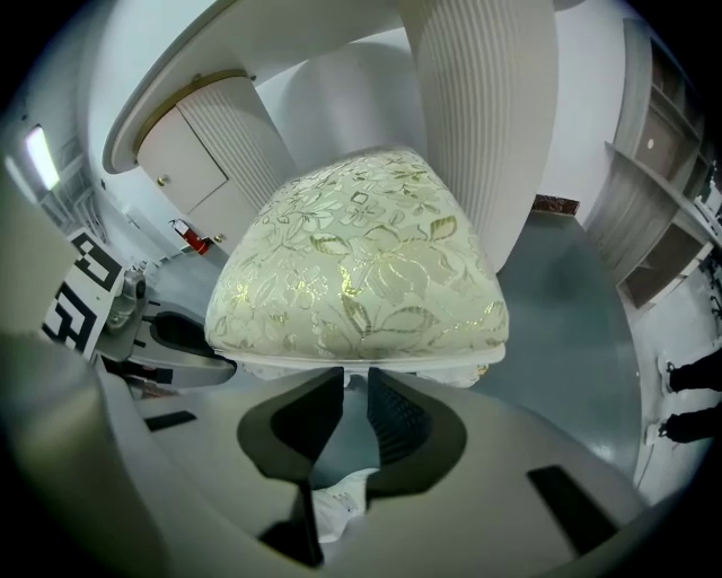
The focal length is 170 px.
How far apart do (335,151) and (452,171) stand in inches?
22.30

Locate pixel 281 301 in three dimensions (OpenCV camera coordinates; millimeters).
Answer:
(-59, 12, 124)

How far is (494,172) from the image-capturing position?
8.87 inches

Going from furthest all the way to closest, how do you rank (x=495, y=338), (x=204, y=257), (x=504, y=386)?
1. (x=204, y=257)
2. (x=504, y=386)
3. (x=495, y=338)

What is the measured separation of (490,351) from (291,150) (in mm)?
949

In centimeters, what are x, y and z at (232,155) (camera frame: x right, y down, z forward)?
(-28.9, -30.1, 28.2)

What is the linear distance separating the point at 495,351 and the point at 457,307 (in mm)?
46

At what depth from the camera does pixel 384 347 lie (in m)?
0.109

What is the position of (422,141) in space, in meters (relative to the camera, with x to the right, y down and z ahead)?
(0.243, -0.548, 0.513)

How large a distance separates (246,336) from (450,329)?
15.7 cm

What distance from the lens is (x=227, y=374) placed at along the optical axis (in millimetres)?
127

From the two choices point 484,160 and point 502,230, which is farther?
point 502,230

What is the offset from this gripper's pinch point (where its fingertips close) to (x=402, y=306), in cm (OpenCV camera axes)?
(3.5, -4.0, 0.3)

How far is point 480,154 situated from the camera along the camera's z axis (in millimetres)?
216

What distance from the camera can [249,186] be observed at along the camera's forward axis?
0.350 m

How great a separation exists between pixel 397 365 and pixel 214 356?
167 millimetres

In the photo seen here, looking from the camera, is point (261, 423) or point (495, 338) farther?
point (495, 338)

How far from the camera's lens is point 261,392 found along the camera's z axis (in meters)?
0.065

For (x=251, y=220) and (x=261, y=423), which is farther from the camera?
(x=251, y=220)

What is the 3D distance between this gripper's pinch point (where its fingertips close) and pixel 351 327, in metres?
0.026

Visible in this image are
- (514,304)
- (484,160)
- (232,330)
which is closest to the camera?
(232,330)

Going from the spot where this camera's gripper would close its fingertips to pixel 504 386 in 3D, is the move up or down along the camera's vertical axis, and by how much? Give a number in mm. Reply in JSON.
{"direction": "down", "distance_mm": 194}

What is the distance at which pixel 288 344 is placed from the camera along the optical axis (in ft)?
0.392

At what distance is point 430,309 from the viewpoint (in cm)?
10.6

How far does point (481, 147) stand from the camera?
20.6 cm

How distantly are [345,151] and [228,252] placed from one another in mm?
605

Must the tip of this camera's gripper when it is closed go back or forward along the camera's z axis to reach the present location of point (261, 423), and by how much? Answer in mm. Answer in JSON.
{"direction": "back", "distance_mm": 61}
